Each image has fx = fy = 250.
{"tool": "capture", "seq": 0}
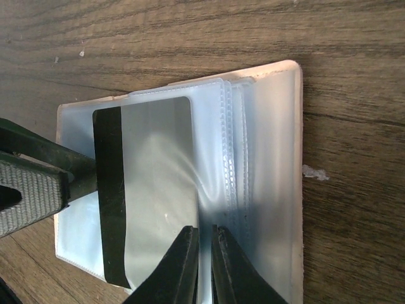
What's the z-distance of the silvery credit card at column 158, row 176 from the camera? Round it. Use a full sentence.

The distance between the lens and the silvery credit card at column 158, row 176 is 11 cm.

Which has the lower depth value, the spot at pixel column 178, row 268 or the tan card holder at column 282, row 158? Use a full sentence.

The spot at pixel column 178, row 268 and the tan card holder at column 282, row 158 differ in depth, and the closer of them is the spot at pixel column 178, row 268.

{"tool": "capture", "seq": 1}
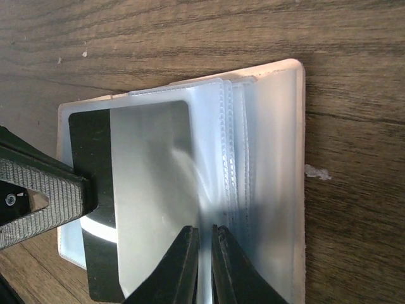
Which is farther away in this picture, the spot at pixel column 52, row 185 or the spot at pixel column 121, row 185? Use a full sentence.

Of the spot at pixel column 52, row 185 and the spot at pixel column 121, row 185, the one farther from the camera is the spot at pixel column 121, row 185.

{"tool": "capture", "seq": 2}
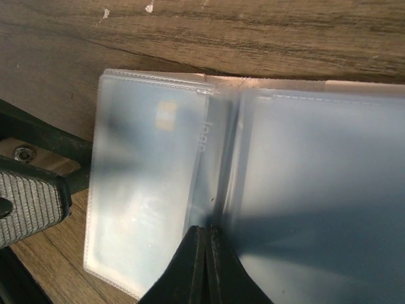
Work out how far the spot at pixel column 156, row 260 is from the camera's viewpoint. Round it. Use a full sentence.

From the lens, the spot at pixel column 156, row 260 is about 11 cm away.

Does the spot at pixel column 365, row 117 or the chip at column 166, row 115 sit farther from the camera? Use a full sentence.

As for the spot at pixel column 365, row 117 and the chip at column 166, row 115, the farther away is the chip at column 166, row 115.

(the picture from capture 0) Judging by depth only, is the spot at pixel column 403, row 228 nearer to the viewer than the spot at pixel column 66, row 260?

yep

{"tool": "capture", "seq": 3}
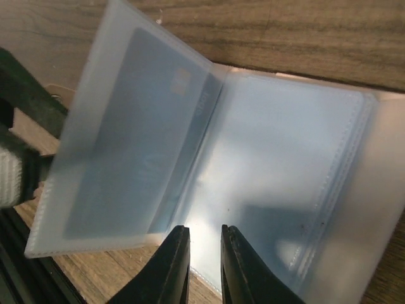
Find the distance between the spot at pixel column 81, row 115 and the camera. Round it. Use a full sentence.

From the viewpoint of this photo, the spot at pixel column 81, row 115 is 8 cm away.

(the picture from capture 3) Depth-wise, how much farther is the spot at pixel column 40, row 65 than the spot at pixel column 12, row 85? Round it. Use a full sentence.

With the spot at pixel column 12, row 85 set to zero depth, the spot at pixel column 40, row 65 sits at 17 cm.

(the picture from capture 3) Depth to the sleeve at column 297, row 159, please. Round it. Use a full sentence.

The range from the camera to the sleeve at column 297, row 159 is 10 cm.

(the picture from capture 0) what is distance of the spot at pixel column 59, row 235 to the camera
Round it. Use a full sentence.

The spot at pixel column 59, row 235 is at a depth of 16 cm.

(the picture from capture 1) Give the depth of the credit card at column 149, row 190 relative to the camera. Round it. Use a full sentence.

The distance from the camera to the credit card at column 149, row 190 comes out to 12 cm.

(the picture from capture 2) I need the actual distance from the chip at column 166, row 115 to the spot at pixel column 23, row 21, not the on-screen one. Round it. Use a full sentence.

distance from the chip at column 166, row 115 to the spot at pixel column 23, row 21 is roughly 17 cm

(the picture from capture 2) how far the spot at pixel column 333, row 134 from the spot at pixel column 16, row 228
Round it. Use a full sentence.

The Euclidean distance from the spot at pixel column 333, row 134 to the spot at pixel column 16, row 228 measures 10 cm.

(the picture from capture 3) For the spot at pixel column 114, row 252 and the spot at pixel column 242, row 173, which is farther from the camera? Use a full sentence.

Of the spot at pixel column 114, row 252 and the spot at pixel column 242, row 173, the camera is farther from the spot at pixel column 114, row 252.

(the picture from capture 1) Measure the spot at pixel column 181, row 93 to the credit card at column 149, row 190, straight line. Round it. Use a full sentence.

The estimated distance from the credit card at column 149, row 190 to the spot at pixel column 181, row 93 is 5 cm.

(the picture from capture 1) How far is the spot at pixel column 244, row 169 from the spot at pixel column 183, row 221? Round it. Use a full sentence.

Taking depth into account, the spot at pixel column 244, row 169 and the spot at pixel column 183, row 221 are 4 cm apart.

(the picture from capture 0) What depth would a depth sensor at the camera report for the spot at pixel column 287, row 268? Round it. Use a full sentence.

In camera coordinates, the spot at pixel column 287, row 268 has a depth of 9 cm.

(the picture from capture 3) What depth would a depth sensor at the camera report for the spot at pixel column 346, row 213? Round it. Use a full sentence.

By my estimate, the spot at pixel column 346, row 213 is 9 cm from the camera.

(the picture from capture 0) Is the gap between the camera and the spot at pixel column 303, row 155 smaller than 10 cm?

yep

